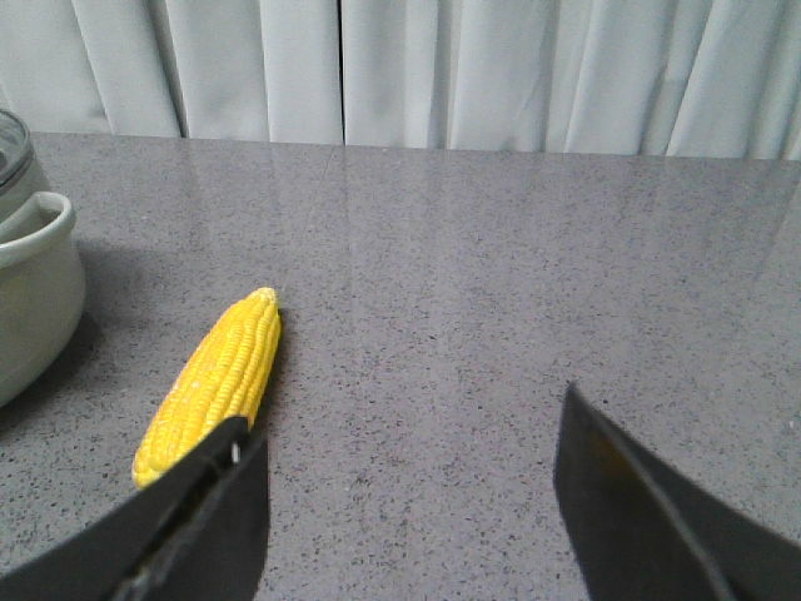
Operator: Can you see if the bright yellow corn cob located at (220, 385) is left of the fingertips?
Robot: yes
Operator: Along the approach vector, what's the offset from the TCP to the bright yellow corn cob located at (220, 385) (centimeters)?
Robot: 21.0 cm
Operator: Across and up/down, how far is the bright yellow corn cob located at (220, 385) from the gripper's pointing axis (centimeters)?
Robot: left by 10.4 cm / down by 10.5 cm
